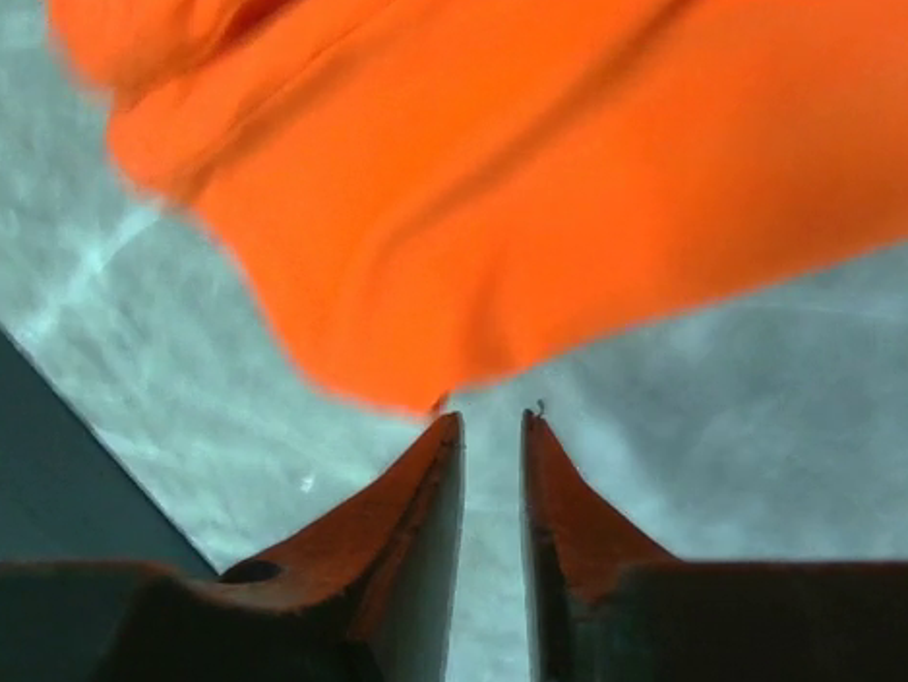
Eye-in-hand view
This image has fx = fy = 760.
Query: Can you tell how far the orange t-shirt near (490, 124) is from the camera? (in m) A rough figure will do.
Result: 0.15 m.
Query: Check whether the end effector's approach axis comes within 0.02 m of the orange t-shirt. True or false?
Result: False.
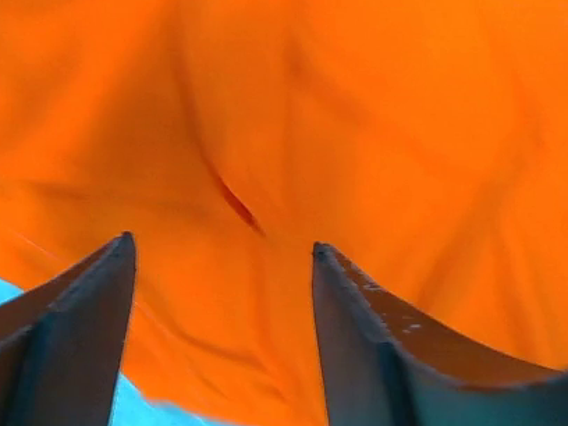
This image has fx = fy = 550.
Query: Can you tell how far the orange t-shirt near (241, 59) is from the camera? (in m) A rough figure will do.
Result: 0.23 m.
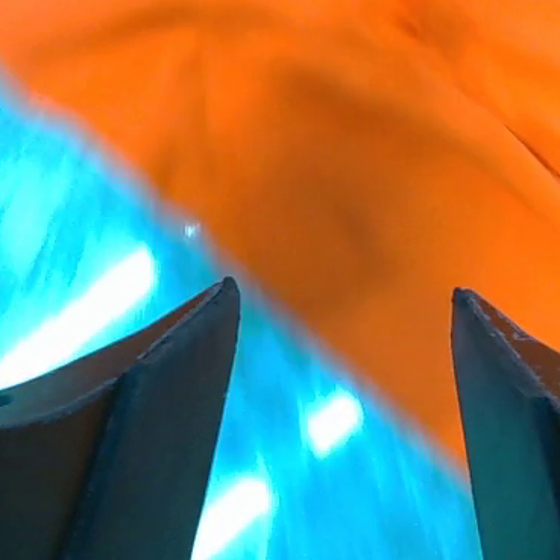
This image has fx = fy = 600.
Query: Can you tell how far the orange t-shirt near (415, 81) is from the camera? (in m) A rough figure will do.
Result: 0.22 m.
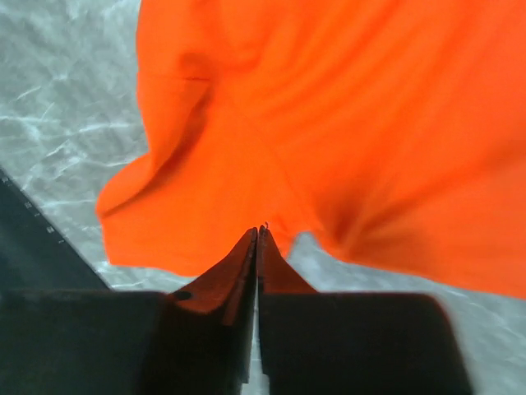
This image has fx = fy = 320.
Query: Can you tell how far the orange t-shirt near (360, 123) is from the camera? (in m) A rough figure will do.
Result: 0.20 m.
